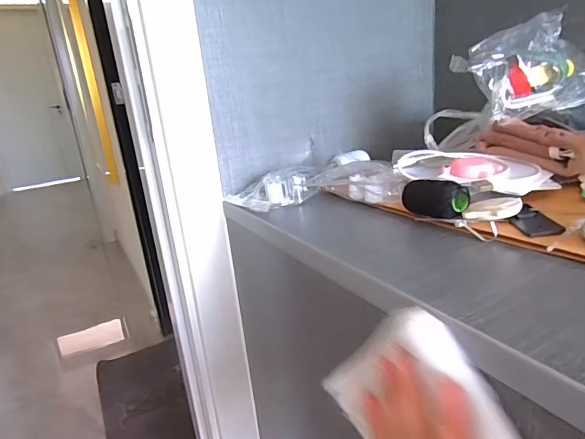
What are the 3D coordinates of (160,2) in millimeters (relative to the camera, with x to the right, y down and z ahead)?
(-135, -222, 417)

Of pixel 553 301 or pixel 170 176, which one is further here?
pixel 170 176

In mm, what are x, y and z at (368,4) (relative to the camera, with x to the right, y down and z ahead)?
(100, -282, 537)

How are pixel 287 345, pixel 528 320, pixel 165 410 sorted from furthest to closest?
1. pixel 165 410
2. pixel 287 345
3. pixel 528 320

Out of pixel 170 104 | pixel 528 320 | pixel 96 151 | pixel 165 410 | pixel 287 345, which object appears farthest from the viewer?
pixel 96 151

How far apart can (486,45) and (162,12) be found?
32.2cm

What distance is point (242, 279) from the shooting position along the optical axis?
21.14 inches

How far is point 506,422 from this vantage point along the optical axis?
19.8 cm

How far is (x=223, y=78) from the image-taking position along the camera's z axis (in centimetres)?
46.4

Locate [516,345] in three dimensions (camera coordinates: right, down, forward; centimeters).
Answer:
(10.6, 6.0, 19.8)

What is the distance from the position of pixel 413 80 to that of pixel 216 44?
30.3cm

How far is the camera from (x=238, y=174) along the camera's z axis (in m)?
0.499

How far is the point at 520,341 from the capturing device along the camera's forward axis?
0.200m

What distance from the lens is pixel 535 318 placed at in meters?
0.220

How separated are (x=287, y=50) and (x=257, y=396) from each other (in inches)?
18.58

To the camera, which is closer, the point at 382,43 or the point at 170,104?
the point at 170,104

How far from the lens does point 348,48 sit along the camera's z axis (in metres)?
0.535

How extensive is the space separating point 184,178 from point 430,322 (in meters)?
0.338

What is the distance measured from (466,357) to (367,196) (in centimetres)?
21.2

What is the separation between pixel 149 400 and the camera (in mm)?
1271

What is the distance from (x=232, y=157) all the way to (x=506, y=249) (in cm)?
31.0

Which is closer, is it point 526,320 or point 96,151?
point 526,320

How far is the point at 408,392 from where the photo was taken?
0.780 ft
